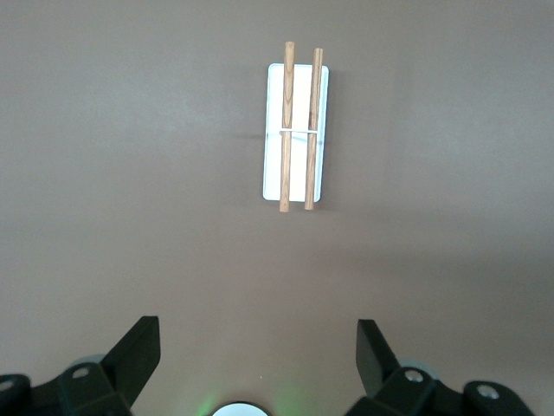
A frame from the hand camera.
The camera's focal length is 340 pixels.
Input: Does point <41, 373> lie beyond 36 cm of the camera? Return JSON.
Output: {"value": true}
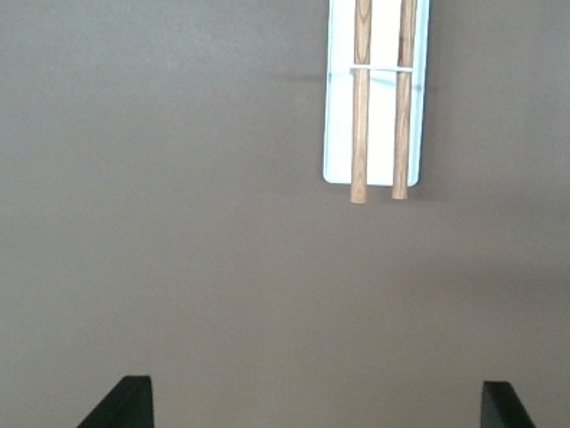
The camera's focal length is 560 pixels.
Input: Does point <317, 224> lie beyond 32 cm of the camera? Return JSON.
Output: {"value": true}
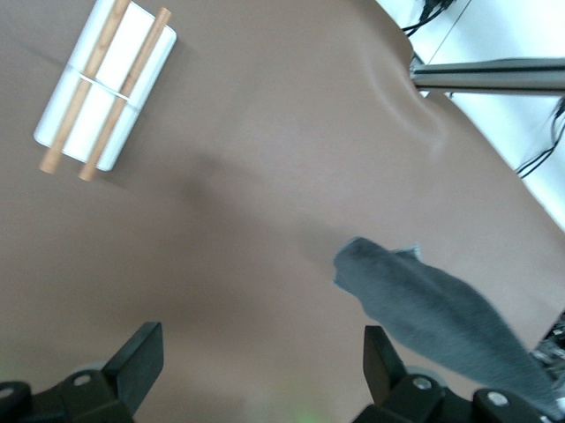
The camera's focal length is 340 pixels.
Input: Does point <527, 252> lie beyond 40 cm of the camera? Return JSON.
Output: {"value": true}
